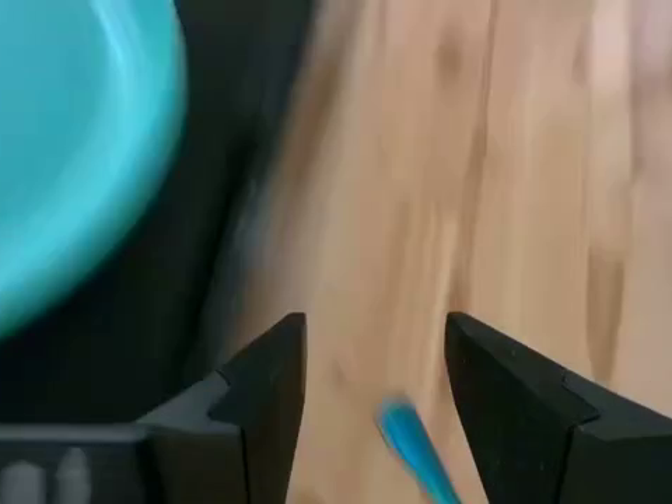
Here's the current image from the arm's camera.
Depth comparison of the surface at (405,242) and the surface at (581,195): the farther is the surface at (581,195).
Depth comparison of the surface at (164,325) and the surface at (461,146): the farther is the surface at (461,146).
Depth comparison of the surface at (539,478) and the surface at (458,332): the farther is the surface at (458,332).
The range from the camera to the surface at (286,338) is 0.088 metres.
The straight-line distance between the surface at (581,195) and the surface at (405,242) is 0.149 metres.
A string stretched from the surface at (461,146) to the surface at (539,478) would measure 0.243 metres.
